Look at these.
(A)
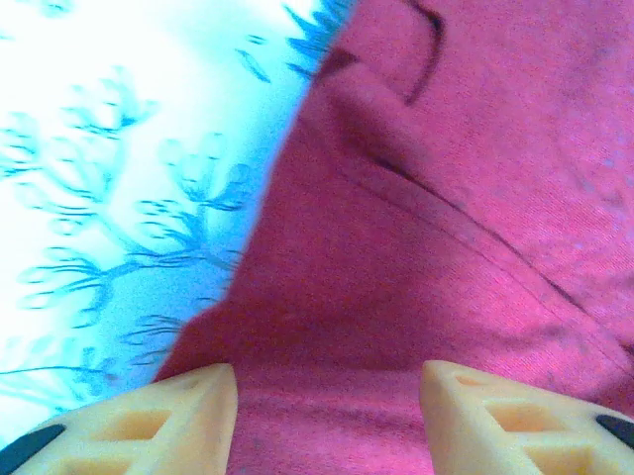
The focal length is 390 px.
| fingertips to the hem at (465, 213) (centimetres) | 5.7 |
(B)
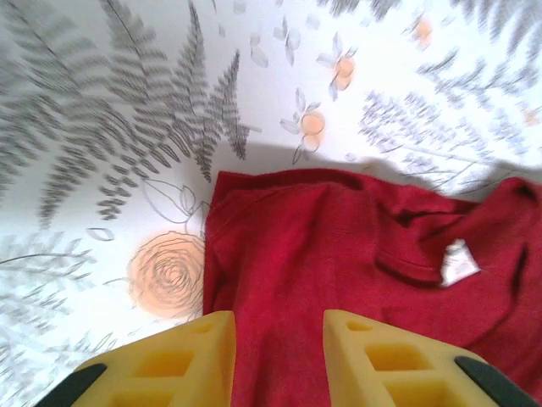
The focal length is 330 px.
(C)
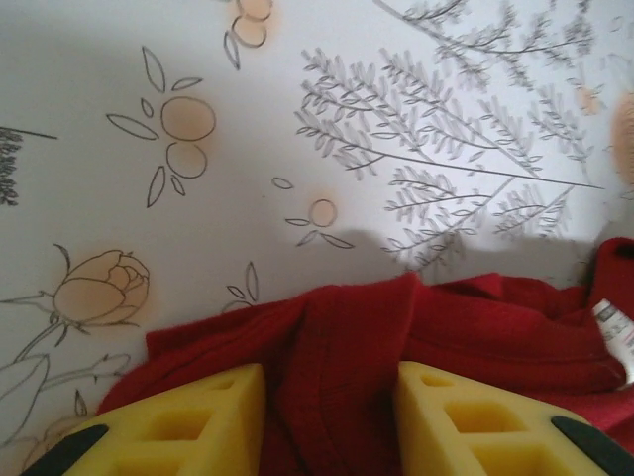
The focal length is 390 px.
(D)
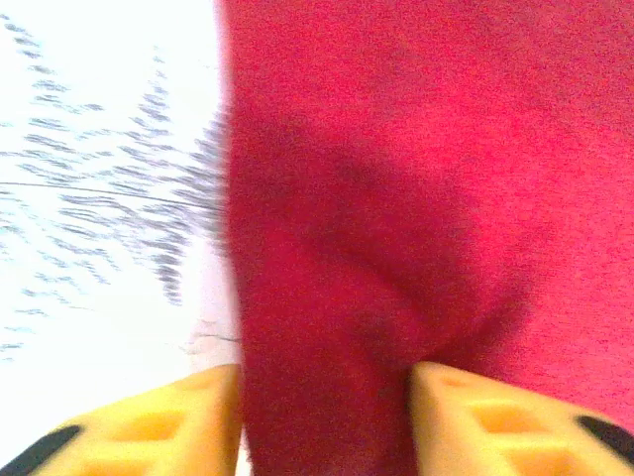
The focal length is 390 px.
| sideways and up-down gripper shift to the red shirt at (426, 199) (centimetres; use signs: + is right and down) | +2.6, -3.6 |
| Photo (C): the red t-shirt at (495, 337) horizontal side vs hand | right |
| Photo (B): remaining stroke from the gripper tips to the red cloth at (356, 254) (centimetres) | 4.8 |
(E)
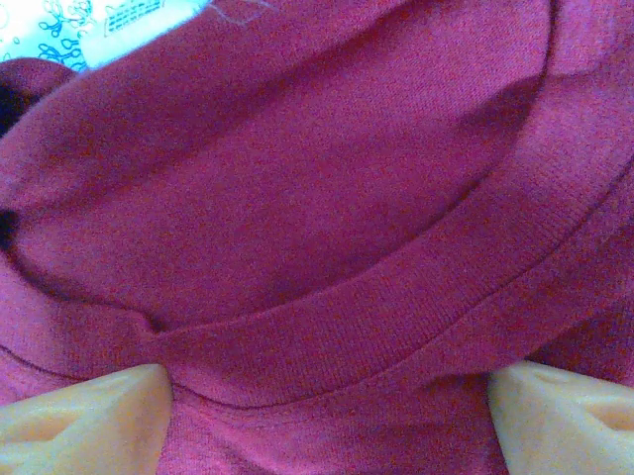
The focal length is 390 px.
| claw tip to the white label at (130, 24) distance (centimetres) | 12.6 |
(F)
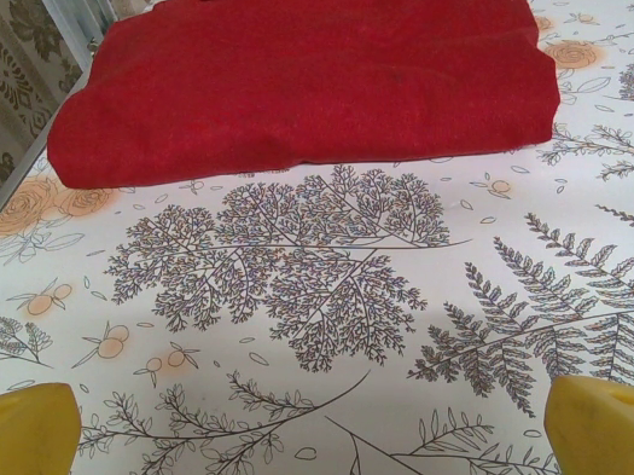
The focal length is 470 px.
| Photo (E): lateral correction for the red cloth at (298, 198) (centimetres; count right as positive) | -0.8 |
